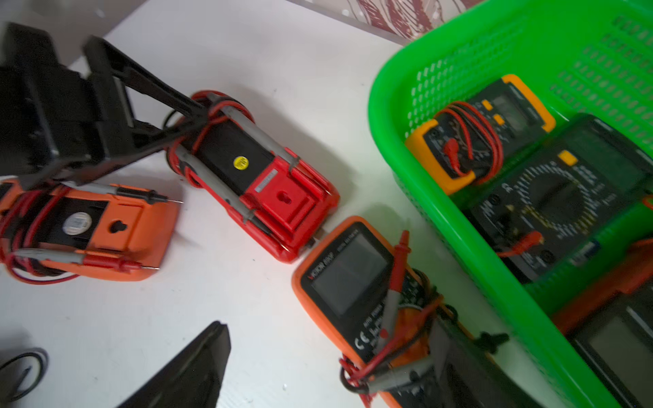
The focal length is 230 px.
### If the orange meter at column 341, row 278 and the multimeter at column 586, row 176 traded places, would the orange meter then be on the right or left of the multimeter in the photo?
right

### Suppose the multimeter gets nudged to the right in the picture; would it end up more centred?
no

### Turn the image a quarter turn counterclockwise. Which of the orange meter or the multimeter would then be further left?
the multimeter

